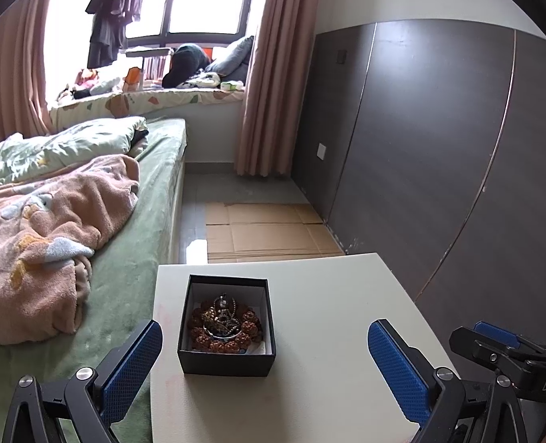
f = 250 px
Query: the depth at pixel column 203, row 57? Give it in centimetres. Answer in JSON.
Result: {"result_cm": 172.6}
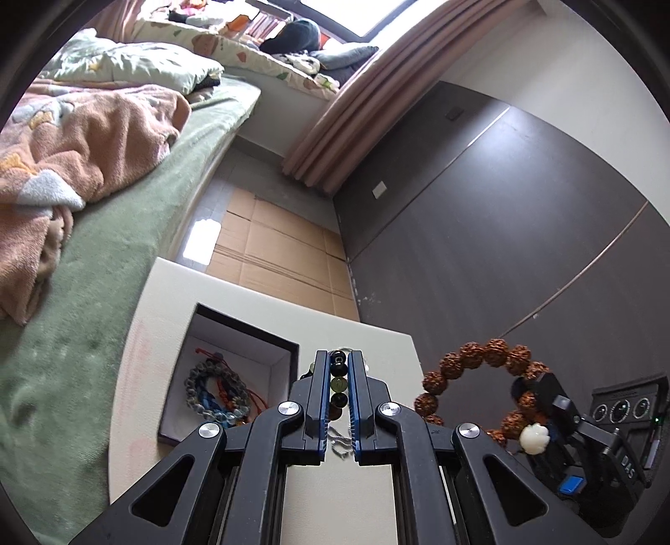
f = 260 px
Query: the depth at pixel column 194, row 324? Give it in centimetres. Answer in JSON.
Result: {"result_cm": 20.8}
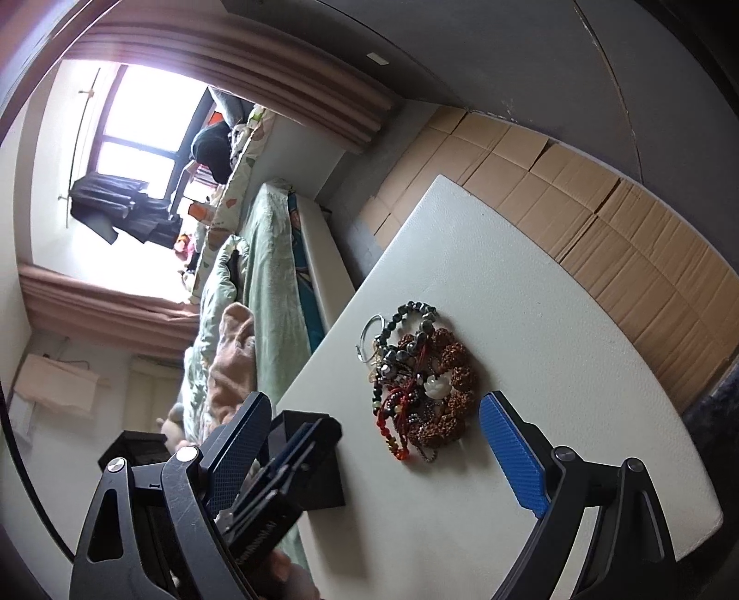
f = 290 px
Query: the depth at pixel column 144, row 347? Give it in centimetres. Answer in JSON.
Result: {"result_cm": 181.1}
